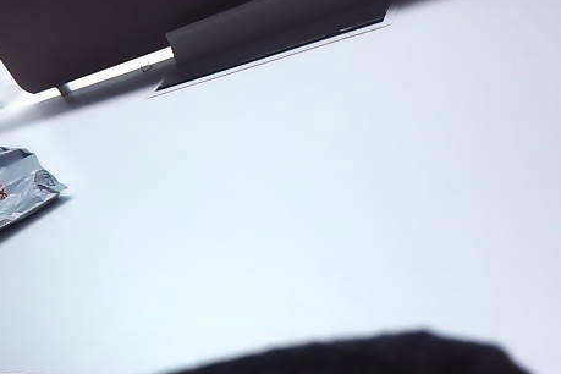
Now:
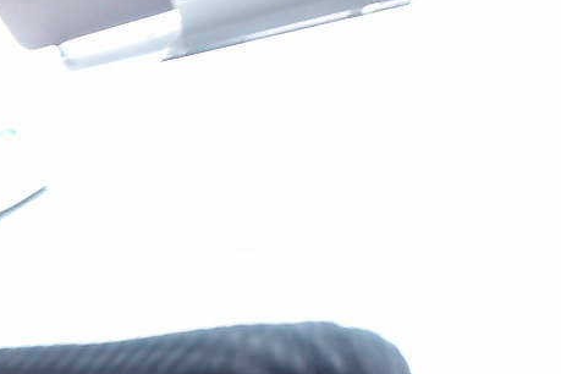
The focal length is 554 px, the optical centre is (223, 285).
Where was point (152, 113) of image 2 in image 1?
[151, 130]
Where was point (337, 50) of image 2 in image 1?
[317, 63]
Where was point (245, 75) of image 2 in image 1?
[235, 91]
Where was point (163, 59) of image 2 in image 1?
[158, 88]
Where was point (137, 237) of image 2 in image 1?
[145, 226]
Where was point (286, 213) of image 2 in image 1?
[279, 190]
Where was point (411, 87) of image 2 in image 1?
[383, 83]
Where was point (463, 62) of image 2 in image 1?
[428, 60]
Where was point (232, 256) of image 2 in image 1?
[233, 228]
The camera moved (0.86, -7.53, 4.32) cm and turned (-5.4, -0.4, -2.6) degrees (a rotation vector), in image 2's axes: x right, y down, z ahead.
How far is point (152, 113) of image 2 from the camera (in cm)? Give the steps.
In image 1: (151, 130)
Lens distortion: small
With the camera's turn undone = (151, 130) rotated by (5.4, 0.4, 2.6) degrees = (161, 69)
Shift in y = 69 − 113 = -44 px
Pixels from centre = 69 − 285 = -216 px
Depth = (focal length × move down − pixels from centre × move ahead) / shift = (554 × (-7.53) − (-216) × 4.32) / (-44) = (-4171.62 − (-933.12)) / (-44) = -3238.5 / (-44) = 73.6 cm
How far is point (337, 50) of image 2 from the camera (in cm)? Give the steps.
In image 1: (317, 63)
Lens distortion: small
With the camera's turn undone = (317, 63) rotated by (5.4, 0.4, 2.6) degrees = (337, 4)
Shift in y = 4 − 50 = -46 px
Pixels from centre = 4 − 285 = -281 px
Depth = (focal length × move down − pixels from centre × move ahead) / shift = (554 × (-7.53) − (-281) × 4.32) / (-46) = (-4171.62 − (-1213.92)) / (-46) = -2957.7 / (-46) = 64.3 cm
